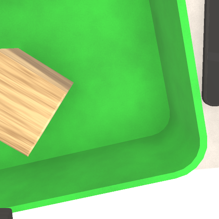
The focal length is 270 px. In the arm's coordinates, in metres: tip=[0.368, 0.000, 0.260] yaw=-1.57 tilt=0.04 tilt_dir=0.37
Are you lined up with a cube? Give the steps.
Cube: pixel (15, 98)
Where the gripper would land: (107, 114)
Error right in the picture ≈ -0.070 m
Error up in the picture ≈ 0.027 m
Picture right, in the arm's axes = (cos(yaw), sin(yaw)) = (cos(-1.57), sin(-1.57)) = (0.001, -1.000)
Picture up, in the arm's axes = (-sin(yaw), cos(yaw)) = (1.000, 0.001)
Move = error right × picture right + error up × picture up = -0.070 × (0.001, -1.000) + 0.027 × (1.000, 0.001) = (0.027, 0.070) m
Goal = tip + move = (0.368, 0.000) + (0.027, 0.070) = (0.395, 0.070) m
Distance to move = √(0.027² + 0.070²) = 0.075 m
Lined up (within 0.02 m)? 0.075 ≥ 0.02, so no
